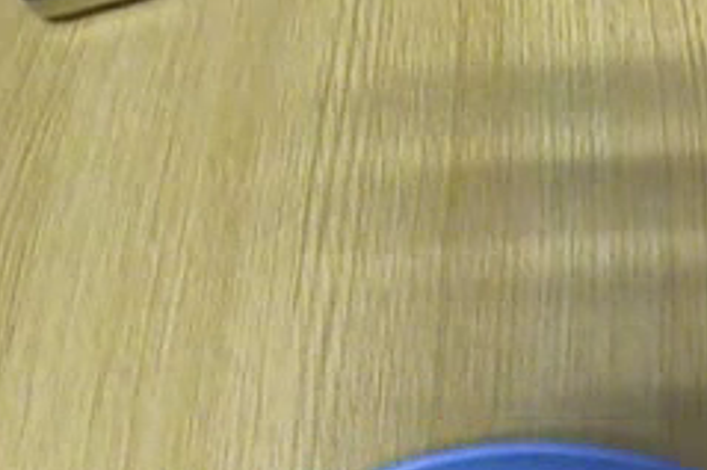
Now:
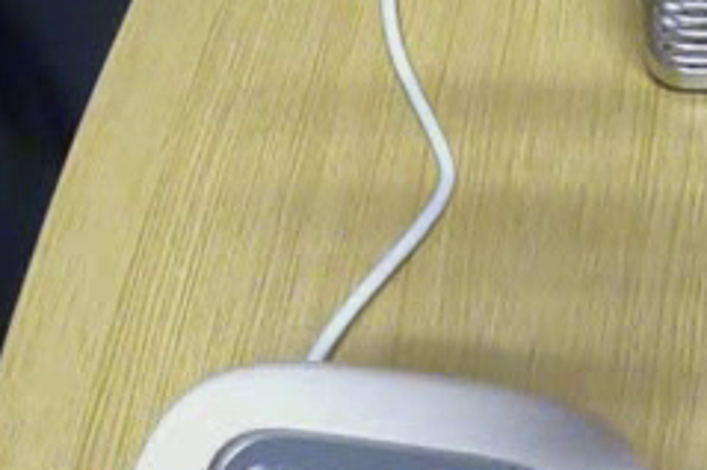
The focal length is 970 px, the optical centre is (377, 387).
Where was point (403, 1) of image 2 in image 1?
out of view
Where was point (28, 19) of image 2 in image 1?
out of view
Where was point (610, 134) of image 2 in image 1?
out of view
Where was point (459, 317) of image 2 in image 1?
out of view
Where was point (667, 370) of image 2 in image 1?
out of view
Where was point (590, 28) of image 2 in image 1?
out of view
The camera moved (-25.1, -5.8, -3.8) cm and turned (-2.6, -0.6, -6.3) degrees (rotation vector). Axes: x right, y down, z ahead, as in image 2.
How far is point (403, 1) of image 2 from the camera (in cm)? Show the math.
Match in image 1: out of view, so can't triangulate
Depth ~ 46.6 cm
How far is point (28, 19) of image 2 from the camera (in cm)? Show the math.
Match in image 1: out of view, so can't triangulate
Depth ~ 76.1 cm
